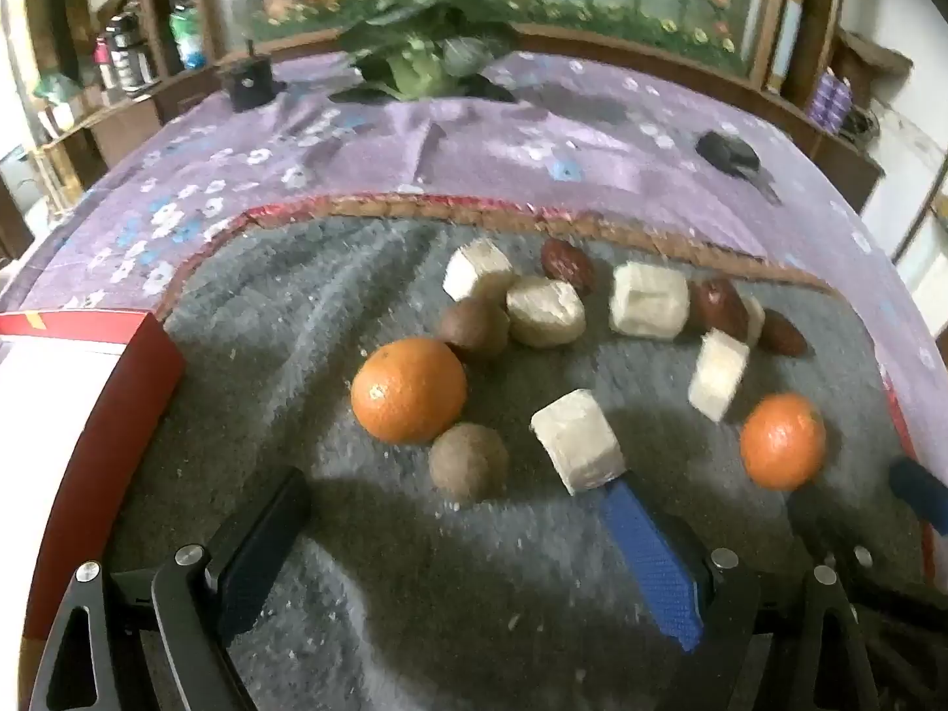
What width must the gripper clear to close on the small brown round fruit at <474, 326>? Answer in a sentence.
The real-world width of the small brown round fruit at <474, 326> is close to 0.9 inches.

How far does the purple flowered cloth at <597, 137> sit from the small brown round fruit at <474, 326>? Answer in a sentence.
The small brown round fruit at <474, 326> and the purple flowered cloth at <597, 137> are 8.2 inches apart.

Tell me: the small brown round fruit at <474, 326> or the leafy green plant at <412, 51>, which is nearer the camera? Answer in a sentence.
Depth-wise, of the small brown round fruit at <474, 326> and the leafy green plant at <412, 51>, the nearer is the small brown round fruit.

